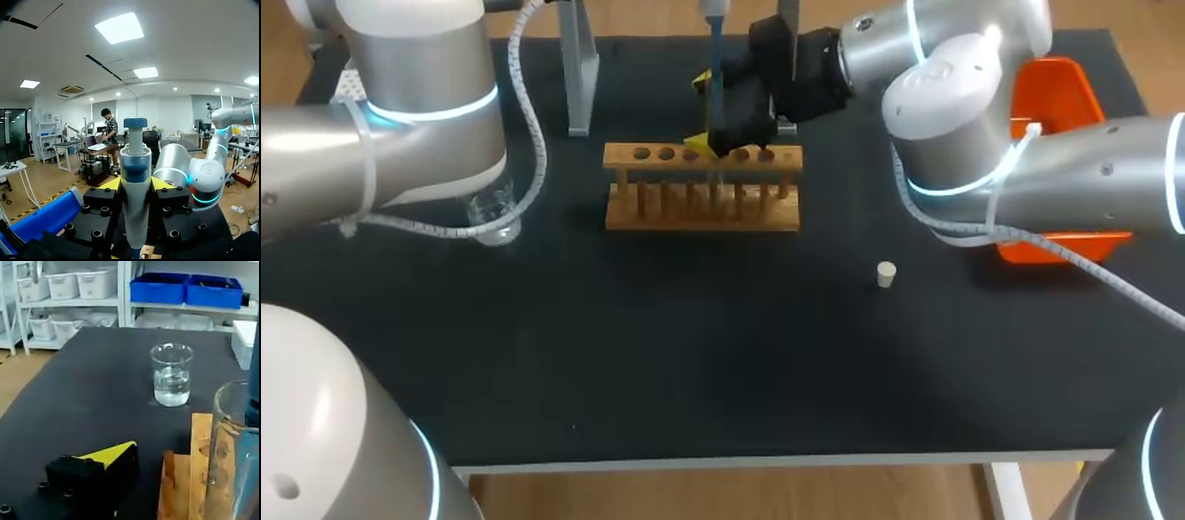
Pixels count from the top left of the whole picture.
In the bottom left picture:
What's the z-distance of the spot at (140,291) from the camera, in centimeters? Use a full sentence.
The z-distance from the camera to the spot at (140,291) is 162 cm.
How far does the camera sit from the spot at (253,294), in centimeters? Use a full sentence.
The camera is separated from the spot at (253,294) by 187 cm.
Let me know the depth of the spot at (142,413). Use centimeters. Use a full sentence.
The spot at (142,413) has a depth from the camera of 36 cm.
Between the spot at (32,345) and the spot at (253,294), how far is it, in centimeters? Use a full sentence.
Going straight from the spot at (253,294) to the spot at (32,345) covers 233 cm.
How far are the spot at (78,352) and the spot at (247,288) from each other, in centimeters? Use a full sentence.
distance from the spot at (78,352) to the spot at (247,288) is roughly 200 cm
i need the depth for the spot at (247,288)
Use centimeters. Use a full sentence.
The distance from the camera to the spot at (247,288) is 187 cm.
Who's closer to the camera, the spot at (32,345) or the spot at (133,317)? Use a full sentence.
Between the spot at (133,317) and the spot at (32,345), the nearer to the camera turns out to be the spot at (133,317).
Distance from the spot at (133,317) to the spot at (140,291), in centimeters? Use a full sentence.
The vector from the spot at (140,291) to the spot at (133,317) has a length of 32 cm.
